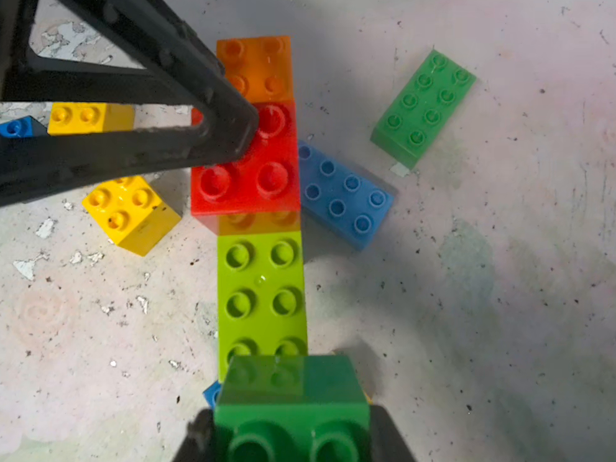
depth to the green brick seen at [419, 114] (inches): 10.0
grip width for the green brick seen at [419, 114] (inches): 1.2
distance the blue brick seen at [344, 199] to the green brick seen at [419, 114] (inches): 2.7
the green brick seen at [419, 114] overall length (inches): 2.7
